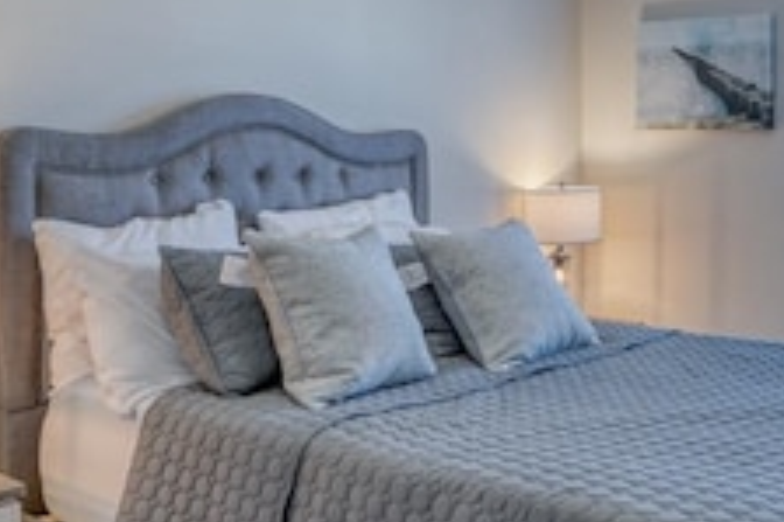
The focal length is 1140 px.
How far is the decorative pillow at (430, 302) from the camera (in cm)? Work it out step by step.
Endpoints: (399, 243), (451, 358)
Real span ≈ 36.1 cm
Apparent span = sqrt((451 - 399)^2 + (358 - 243)^2) = 126 px
Depth = focal length * real span / apparent span = 1140 * 36.1 / 126 = 326.6 cm
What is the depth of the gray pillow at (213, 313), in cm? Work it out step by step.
Endpoints: (194, 249), (243, 396)
Real span ≈ 37.9 cm
Apparent span = sqrt((243 - 194)^2 + (396 - 249)^2) = 155 px
Depth = focal length * real span / apparent span = 1140 * 37.9 / 155 = 278.7 cm
